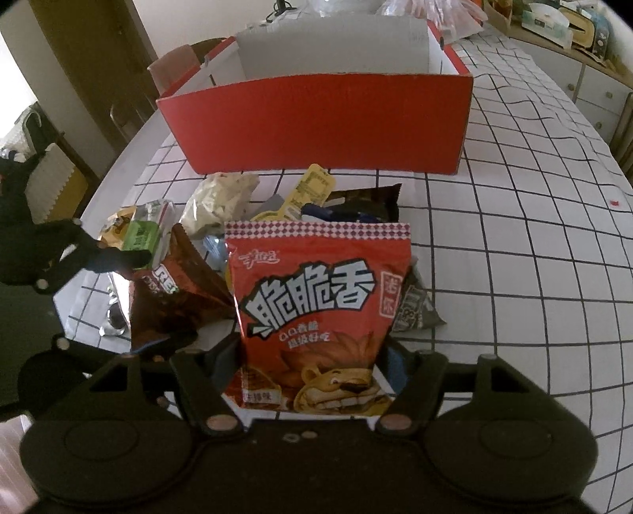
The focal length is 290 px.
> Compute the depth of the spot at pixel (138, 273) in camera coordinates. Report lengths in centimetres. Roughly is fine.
19
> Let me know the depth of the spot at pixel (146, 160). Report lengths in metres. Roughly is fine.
0.37
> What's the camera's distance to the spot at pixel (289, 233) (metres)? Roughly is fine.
0.14
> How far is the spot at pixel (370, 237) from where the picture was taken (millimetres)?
134
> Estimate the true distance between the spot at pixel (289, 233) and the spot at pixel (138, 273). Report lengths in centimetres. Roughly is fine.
12
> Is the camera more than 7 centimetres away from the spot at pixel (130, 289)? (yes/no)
yes
